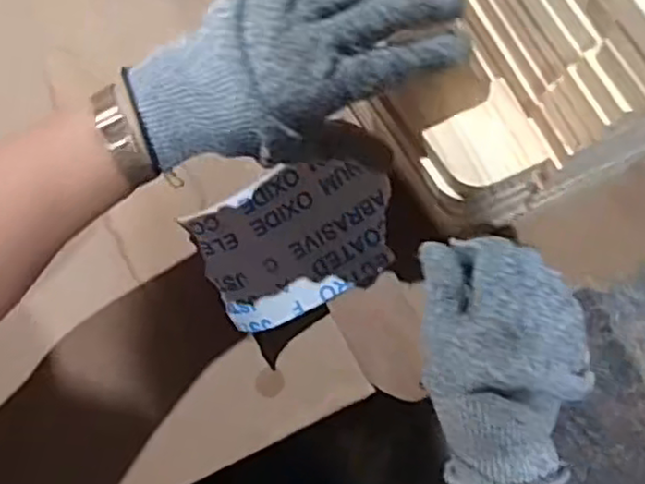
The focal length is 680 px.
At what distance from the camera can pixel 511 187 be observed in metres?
0.373

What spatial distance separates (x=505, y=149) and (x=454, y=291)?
0.082m

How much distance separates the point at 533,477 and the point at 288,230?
8.21 inches

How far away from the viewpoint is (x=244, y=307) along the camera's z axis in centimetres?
41.9

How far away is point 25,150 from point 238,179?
170 mm

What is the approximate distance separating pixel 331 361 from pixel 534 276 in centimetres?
13.7

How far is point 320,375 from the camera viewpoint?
1.403 feet

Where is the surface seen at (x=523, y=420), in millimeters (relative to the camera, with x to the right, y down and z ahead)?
(103, 92, 350)

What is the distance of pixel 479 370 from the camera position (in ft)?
1.141

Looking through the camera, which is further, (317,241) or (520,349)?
(317,241)

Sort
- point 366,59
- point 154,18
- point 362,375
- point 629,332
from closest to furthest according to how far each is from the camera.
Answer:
point 366,59 → point 362,375 → point 154,18 → point 629,332

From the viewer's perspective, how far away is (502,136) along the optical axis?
1.179ft

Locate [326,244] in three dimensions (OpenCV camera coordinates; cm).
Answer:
(0.3, 0.2, 44.6)

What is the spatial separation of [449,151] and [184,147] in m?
0.139

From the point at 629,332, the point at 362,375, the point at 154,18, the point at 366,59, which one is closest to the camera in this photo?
the point at 366,59

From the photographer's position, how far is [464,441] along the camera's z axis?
35.6cm

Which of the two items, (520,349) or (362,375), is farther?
(362,375)

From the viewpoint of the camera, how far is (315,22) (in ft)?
1.107

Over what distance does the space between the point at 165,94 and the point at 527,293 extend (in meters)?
0.211

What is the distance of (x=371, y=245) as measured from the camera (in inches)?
17.36

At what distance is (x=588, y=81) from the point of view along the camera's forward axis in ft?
1.025

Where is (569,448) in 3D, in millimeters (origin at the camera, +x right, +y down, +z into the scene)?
(393, 328, 1085)

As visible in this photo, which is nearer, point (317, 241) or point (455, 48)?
point (455, 48)
